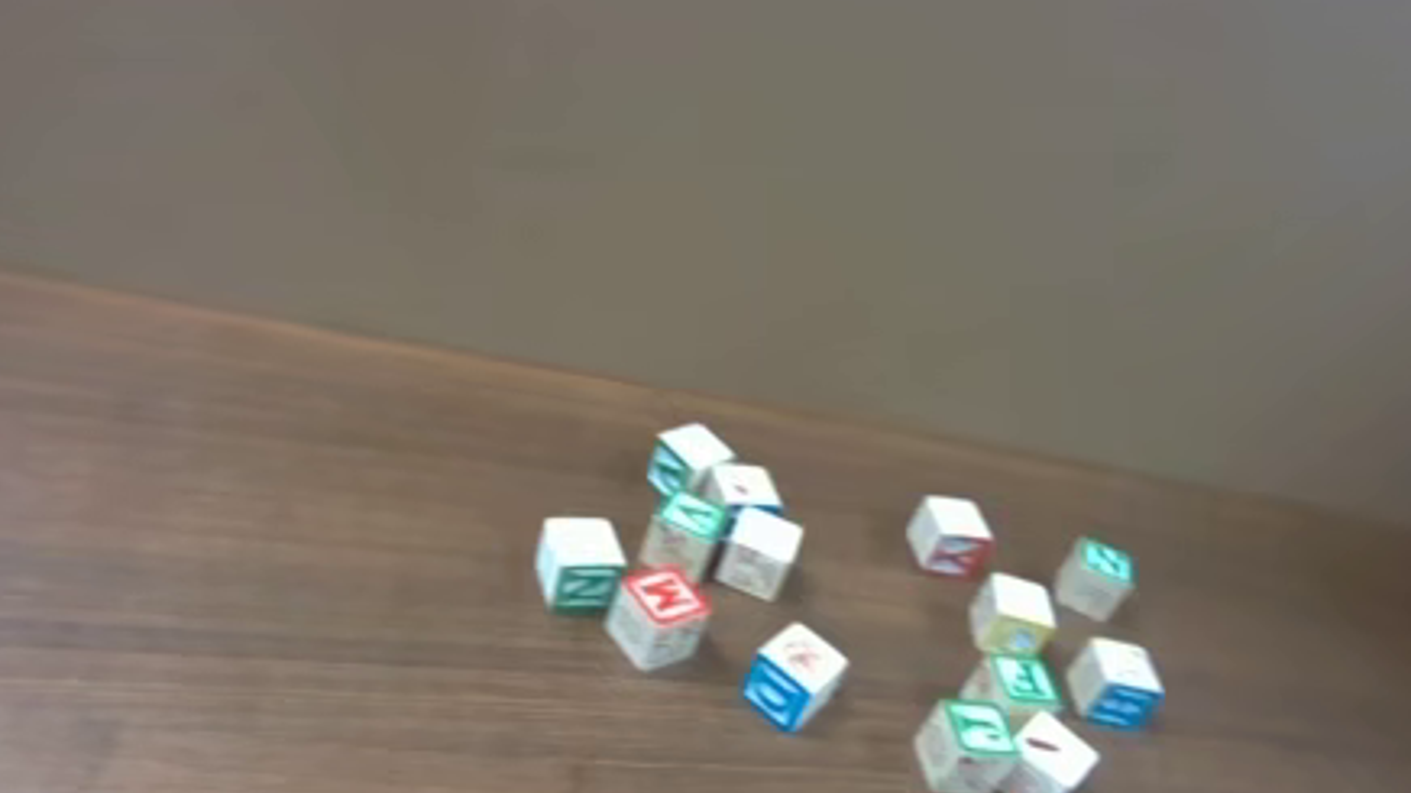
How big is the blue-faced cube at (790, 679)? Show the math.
Real span ≈ 3.9 cm
Endpoints: (764, 713), (820, 642)
Span in pixels = sqrt((820 - 764)^2 + (713 - 642)^2) = 90 px
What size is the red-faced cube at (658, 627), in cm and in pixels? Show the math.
Real span ≈ 4.2 cm
Endpoints: (658, 571), (658, 668)
Span in pixels = 668 - 571 = 97 px
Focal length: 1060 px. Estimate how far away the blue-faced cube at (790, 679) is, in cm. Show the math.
Distance = focal length * real span / span in pixels = 1060 * 3.9 / 90 = 45.9 cm
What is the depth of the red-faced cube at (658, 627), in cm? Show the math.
Distance = focal length * real span / span in pixels = 1060 * 4.2 / 97 = 45.9 cm
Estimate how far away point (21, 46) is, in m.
0.475
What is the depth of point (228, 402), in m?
0.508
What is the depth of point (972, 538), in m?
0.556
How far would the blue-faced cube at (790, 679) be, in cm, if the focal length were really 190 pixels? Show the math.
Distance = focal length * real span / span in pixels = 190 * 3.9 / 90 = 8.2 cm
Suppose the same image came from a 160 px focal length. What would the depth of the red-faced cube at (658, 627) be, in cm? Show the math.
Distance = focal length * real span / span in pixels = 160 * 4.2 / 97 = 6.9 cm
